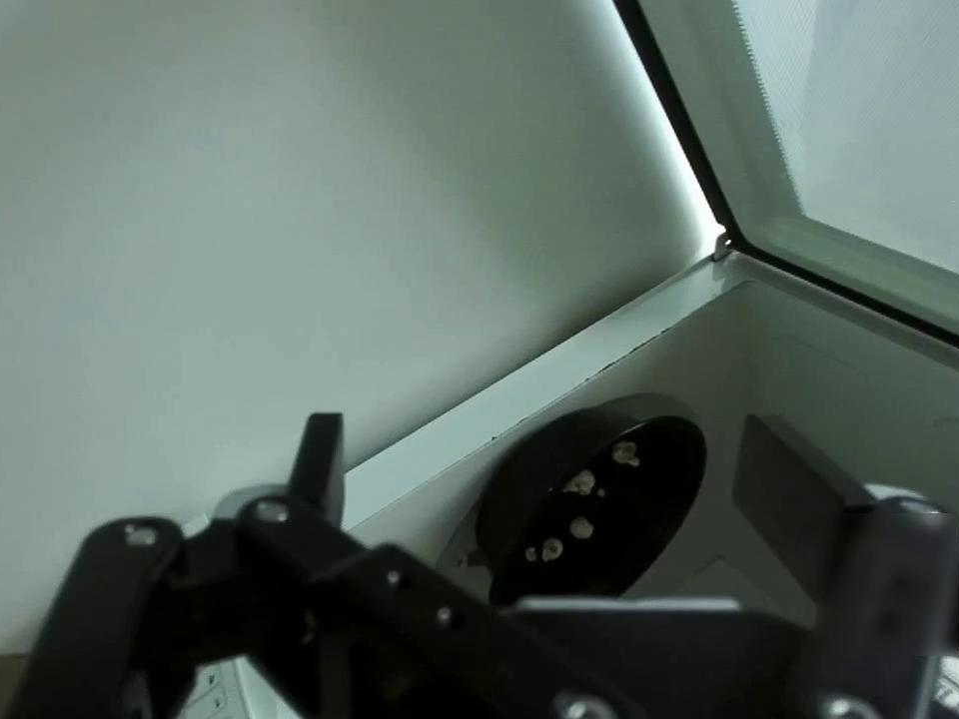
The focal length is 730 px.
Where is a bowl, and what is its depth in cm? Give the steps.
Location: (640, 509)
Edge pixels: (475, 508), (700, 489)
Size in the image = sqrt((700 - 475)^2 + (508 - 489)^2) = 226 px
Physical size ≈ 15.9 cm
Depth = focal length * physical size / size in the image = 730 * 15.9 / 226 = 51.4 cm
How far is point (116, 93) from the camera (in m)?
0.305
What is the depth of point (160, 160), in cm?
32.8
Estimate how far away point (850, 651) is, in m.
0.077
